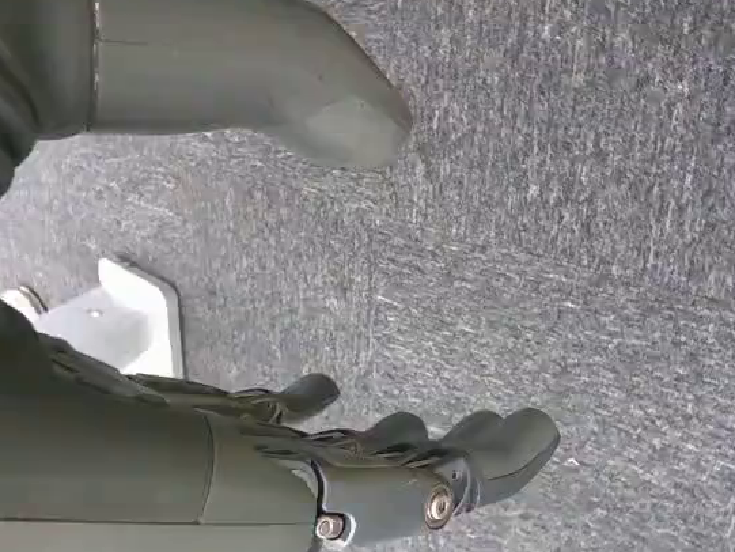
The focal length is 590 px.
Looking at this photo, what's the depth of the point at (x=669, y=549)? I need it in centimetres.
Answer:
I'd say 67.6 centimetres.
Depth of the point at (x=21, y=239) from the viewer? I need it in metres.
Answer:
Somewhere near 1.694 metres.
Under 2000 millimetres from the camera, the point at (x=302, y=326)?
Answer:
Yes
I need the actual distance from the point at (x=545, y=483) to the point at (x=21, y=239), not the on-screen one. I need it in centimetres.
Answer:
Looks like 156.7 centimetres.
